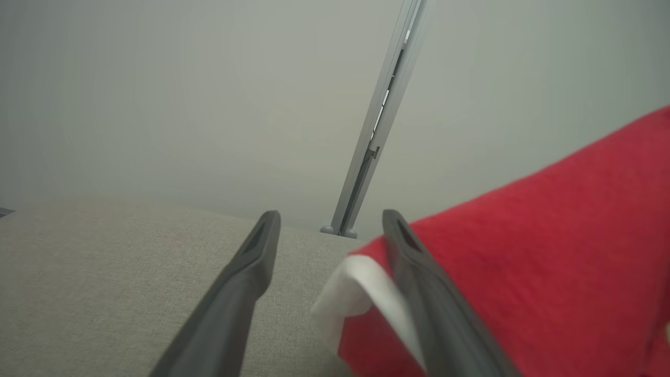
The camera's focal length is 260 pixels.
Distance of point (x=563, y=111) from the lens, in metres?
around 0.683 metres
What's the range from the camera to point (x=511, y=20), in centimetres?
around 59.1 centimetres
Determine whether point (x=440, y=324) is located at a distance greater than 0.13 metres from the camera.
no
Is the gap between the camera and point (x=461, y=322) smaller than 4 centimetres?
no
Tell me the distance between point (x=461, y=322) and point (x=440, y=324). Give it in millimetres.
around 5 millimetres
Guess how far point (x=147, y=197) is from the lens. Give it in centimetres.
around 66.8 centimetres
